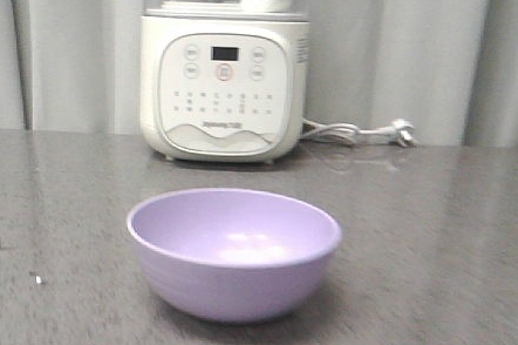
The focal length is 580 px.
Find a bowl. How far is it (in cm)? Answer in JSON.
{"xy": [229, 278], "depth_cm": 31.9}
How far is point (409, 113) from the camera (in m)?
0.842
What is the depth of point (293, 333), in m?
0.361
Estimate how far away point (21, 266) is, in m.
0.442
